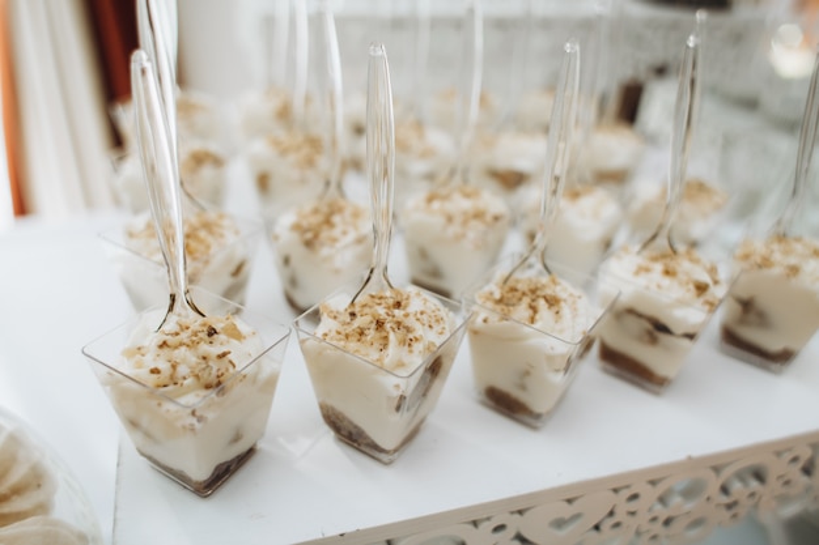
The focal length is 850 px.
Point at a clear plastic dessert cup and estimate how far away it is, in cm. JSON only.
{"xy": [192, 396], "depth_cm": 26.3}
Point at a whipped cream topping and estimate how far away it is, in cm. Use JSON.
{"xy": [387, 327], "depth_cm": 28.5}
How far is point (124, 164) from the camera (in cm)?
42.2
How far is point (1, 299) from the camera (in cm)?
37.7
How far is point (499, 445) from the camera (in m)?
0.310
